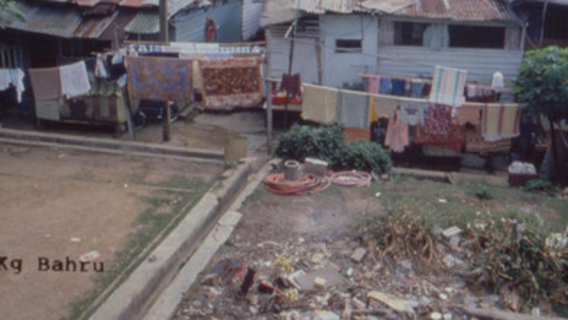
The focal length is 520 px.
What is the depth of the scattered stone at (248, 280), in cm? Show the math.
Edge pixels: (253, 267), (243, 294)
True span: about 32.7 cm
Apparent span = sqrt((253 - 243)^2 + (294 - 267)^2) = 29 px
Distance from the camera = focal length * true span / apparent span = 520 * 32.7 / 29 = 586.3 cm
